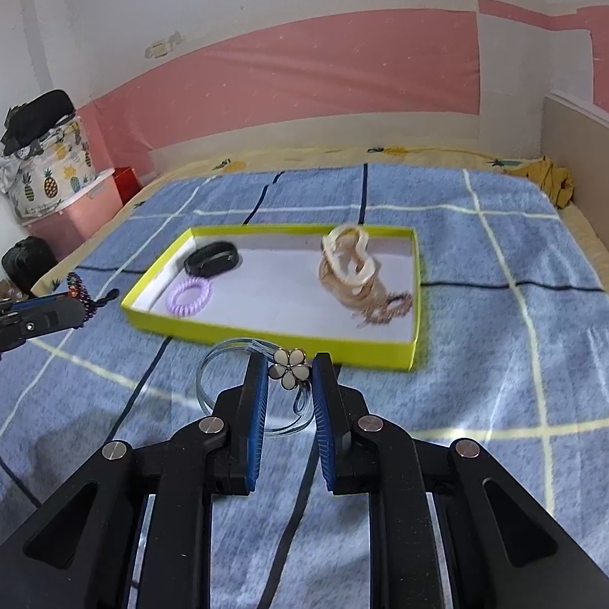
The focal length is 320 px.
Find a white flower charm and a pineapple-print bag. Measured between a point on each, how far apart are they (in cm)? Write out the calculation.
White flower charm: at (290, 369), depth ≈ 12.1 cm
Pineapple-print bag: at (51, 169), depth ≈ 106.4 cm
Offset across the image ≈ 118.4 cm
Depth offset = 106.4 - 12.1 = 94.3 cm
Straight-line distance = √(offset across the image² + depth offset²) = √(118.4² + 94.3²) = 151.4 cm
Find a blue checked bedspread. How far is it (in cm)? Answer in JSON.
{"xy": [528, 367], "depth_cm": 19.1}
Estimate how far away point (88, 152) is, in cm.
127.6
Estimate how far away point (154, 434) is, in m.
0.213
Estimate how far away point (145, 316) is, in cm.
28.4
